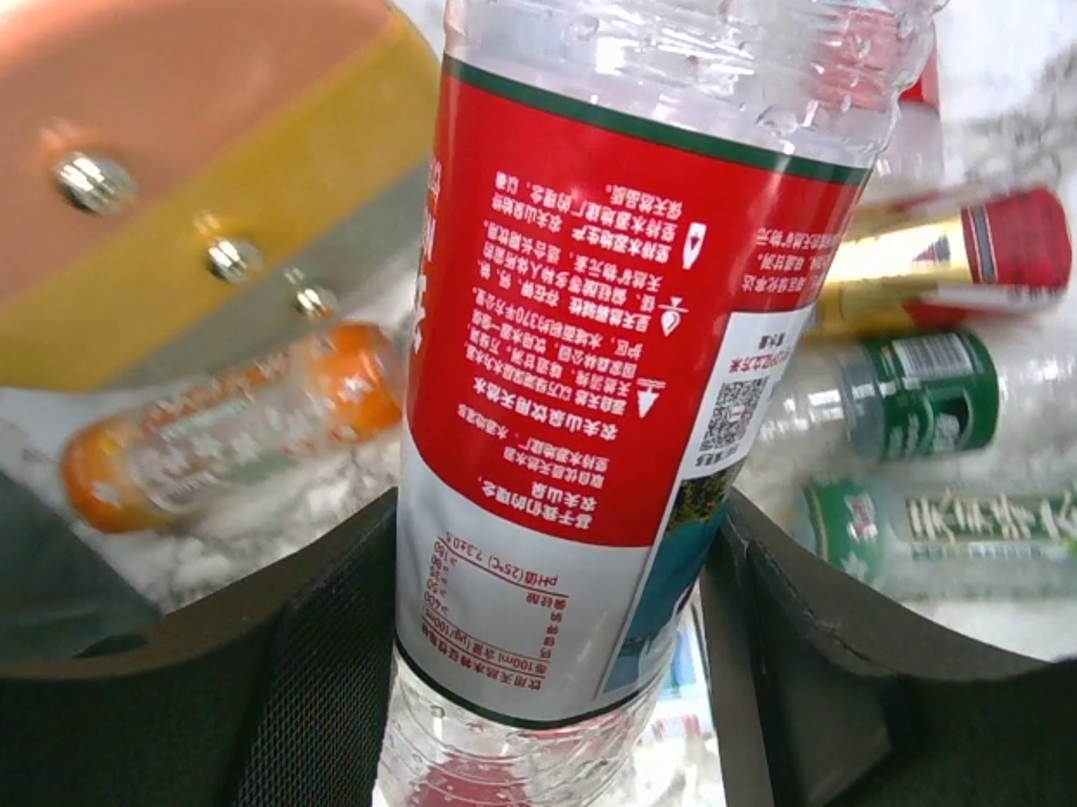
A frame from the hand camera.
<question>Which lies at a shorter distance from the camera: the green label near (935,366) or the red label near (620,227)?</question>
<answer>The nearer one is the red label.</answer>
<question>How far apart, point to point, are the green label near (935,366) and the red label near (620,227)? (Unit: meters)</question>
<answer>Straight line: 0.313 meters.</answer>
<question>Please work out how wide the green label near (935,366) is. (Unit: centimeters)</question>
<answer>5.3 centimeters</answer>
